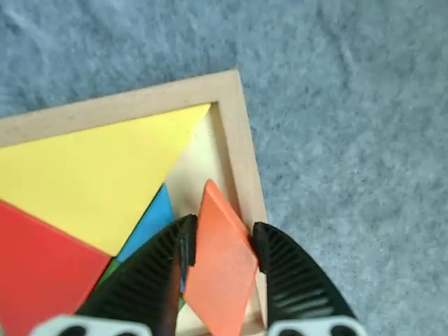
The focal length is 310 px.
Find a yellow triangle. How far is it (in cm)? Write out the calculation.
Pixel: (89, 182)
Edge pixels: (99, 127), (124, 242)
Size in the image = sqrt((124 - 99)**2 + (242 - 127)**2) = 118 px
Real size ~ 4.4 cm
Distance from the camera = focal length * real size / size in the image = 310 * 4.4 / 118 = 11.6 cm
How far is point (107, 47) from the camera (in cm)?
11.3
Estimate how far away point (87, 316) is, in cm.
7.5
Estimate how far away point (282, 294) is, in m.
0.087
